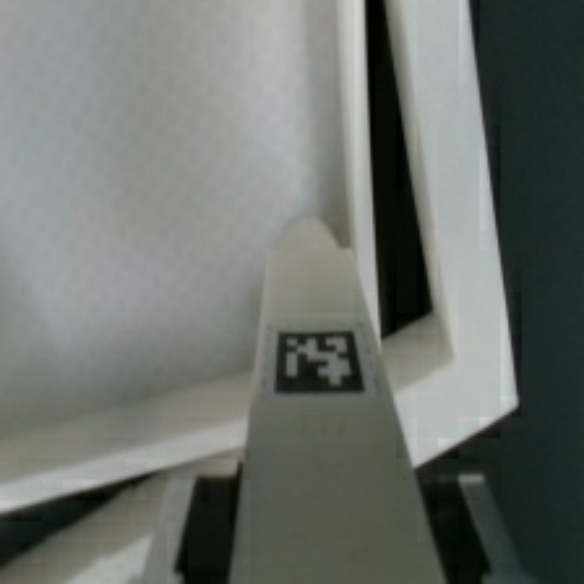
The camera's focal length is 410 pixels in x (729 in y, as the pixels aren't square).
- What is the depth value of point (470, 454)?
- 19.0 centimeters
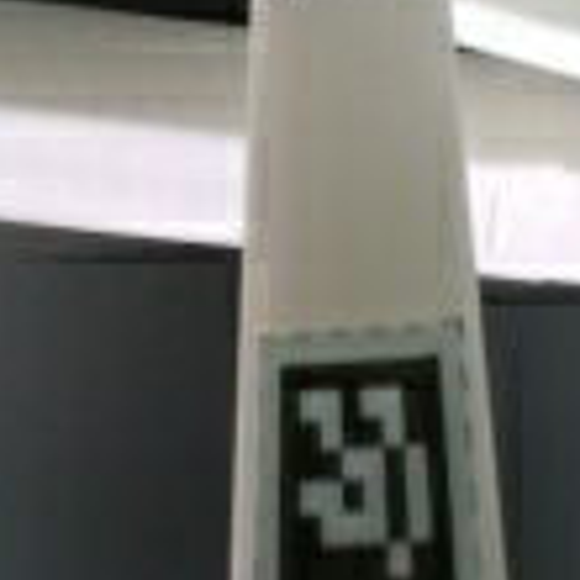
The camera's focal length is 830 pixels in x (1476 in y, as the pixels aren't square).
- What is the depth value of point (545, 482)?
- 29.0 centimeters
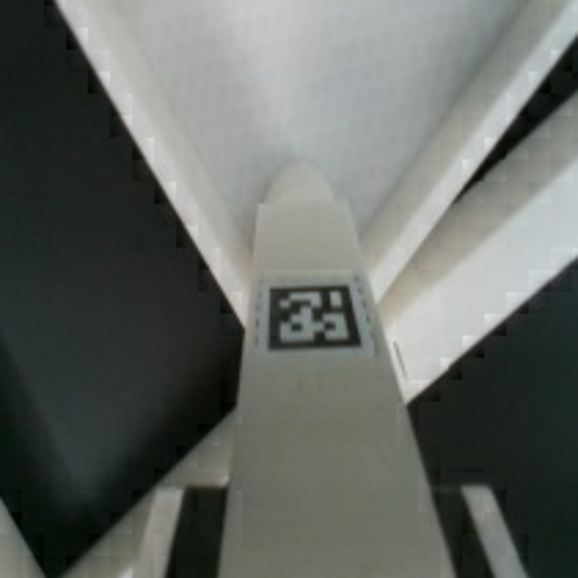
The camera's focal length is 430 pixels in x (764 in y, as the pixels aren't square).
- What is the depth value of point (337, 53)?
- 16.9 centimeters
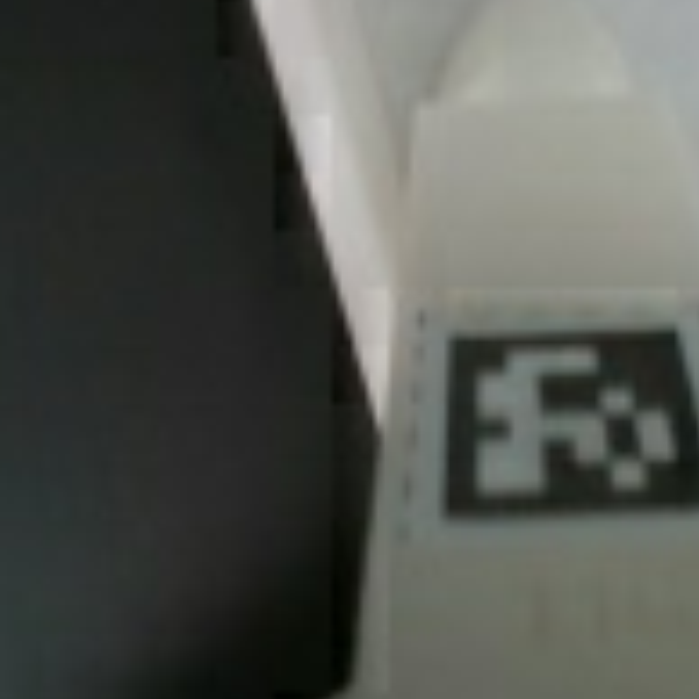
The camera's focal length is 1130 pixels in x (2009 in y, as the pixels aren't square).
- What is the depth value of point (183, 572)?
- 19.6 centimeters
